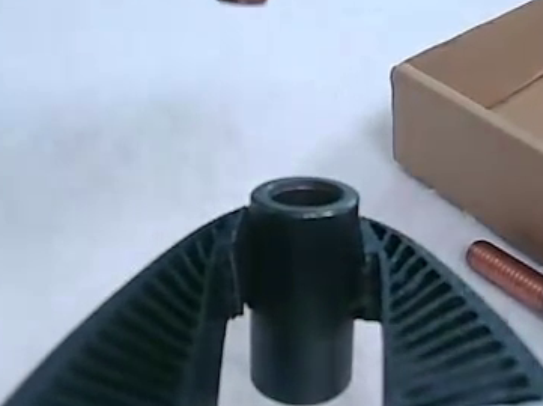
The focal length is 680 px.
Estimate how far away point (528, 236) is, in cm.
22.7
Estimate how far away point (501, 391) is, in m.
0.09
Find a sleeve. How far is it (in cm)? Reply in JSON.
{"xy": [303, 293], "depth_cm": 12.3}
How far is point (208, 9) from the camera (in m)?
0.41
